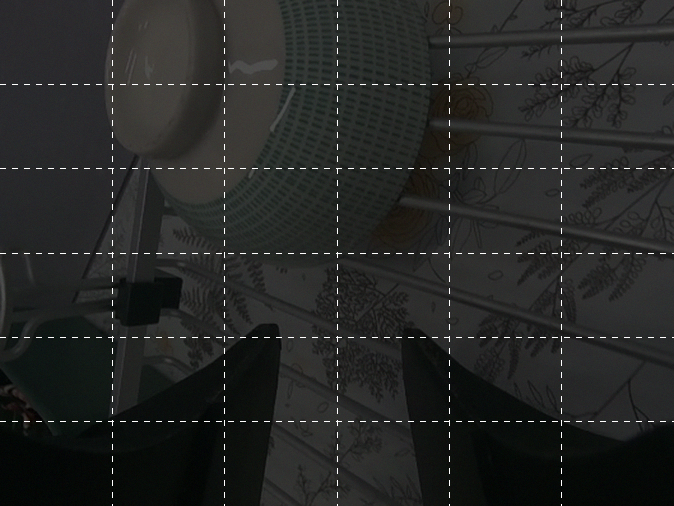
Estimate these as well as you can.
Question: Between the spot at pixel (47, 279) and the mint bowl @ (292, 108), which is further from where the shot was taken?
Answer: the spot at pixel (47, 279)

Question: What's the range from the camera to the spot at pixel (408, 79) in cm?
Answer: 14.0 centimetres

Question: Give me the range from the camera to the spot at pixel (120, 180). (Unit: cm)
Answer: 39.1 centimetres

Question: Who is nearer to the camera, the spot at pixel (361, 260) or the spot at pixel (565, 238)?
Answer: the spot at pixel (565, 238)

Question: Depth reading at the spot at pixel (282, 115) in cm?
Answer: 12.9 centimetres

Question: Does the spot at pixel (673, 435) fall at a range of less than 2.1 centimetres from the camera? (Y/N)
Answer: N

